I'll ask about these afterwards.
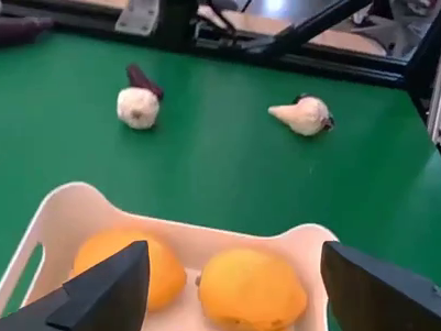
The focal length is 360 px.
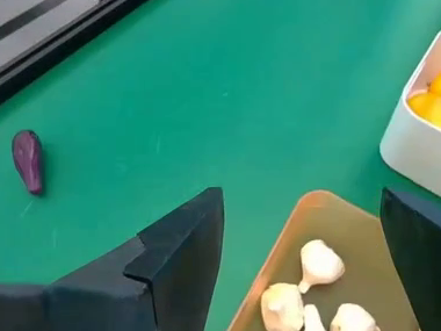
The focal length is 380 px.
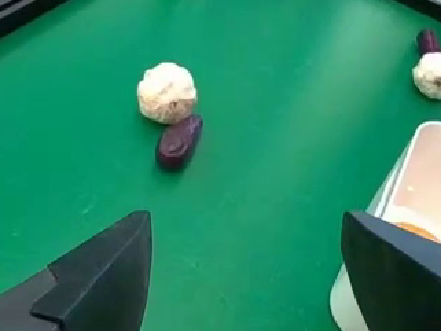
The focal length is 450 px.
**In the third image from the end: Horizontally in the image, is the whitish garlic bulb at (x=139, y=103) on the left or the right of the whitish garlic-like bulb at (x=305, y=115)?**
left

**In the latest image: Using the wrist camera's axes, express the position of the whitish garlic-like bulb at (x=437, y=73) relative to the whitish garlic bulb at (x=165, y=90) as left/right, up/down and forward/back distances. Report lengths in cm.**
right: 25.4; up: 3.3; forward: 10.2

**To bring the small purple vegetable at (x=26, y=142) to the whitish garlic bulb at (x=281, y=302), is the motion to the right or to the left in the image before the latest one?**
right

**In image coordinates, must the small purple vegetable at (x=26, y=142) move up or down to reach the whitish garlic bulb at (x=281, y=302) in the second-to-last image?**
down

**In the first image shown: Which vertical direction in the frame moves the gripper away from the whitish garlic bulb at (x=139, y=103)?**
down

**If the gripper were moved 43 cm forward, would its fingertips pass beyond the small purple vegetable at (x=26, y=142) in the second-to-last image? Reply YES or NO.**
YES.

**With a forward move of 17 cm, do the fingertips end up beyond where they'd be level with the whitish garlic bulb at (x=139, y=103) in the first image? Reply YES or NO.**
NO.

